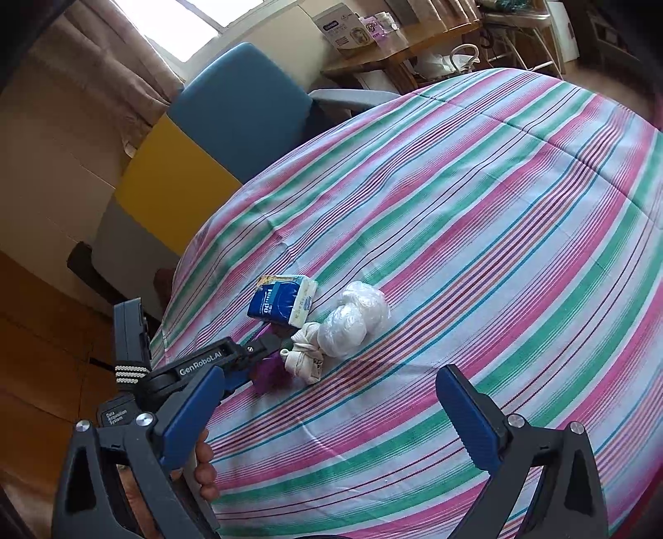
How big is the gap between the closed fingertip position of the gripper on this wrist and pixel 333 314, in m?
0.072

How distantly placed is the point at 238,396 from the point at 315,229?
0.748 ft

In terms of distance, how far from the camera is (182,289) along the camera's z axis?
0.430 metres

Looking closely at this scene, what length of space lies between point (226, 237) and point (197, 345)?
0.181 metres

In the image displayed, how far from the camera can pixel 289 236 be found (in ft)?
1.130

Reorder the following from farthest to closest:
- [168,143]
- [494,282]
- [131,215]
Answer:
[131,215] > [168,143] > [494,282]

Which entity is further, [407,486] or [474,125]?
[474,125]

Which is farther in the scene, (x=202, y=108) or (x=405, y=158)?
(x=202, y=108)

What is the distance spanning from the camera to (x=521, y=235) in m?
0.165

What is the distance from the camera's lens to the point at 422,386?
0.169m

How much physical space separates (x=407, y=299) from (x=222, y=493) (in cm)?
30.9

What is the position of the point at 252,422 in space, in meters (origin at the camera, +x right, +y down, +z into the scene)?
(-0.085, 0.146, 0.245)

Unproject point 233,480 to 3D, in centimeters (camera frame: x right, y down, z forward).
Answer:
(-11.1, 22.1, 21.9)

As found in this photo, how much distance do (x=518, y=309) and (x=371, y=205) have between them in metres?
0.196

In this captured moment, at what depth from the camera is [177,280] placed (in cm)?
48.1

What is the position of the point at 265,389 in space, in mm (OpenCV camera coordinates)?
(-70, 108, 256)

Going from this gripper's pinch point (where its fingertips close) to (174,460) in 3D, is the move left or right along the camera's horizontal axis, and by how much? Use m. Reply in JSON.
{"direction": "left", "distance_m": 0.052}

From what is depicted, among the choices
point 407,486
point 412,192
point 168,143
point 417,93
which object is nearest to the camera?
point 407,486

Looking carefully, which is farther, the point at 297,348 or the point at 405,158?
the point at 405,158

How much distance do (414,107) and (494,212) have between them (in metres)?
0.261

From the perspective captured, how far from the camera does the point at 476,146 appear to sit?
22.5 centimetres

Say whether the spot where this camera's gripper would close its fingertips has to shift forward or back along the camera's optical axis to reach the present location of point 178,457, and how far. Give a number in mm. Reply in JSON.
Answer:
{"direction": "back", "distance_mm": 68}

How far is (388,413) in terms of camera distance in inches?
6.85

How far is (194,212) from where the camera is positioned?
2.614 feet

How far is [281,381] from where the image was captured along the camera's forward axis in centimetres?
24.8

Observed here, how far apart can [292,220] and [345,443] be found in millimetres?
291

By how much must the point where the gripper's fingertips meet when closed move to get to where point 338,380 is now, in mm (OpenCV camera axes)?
(7, 43, 84)
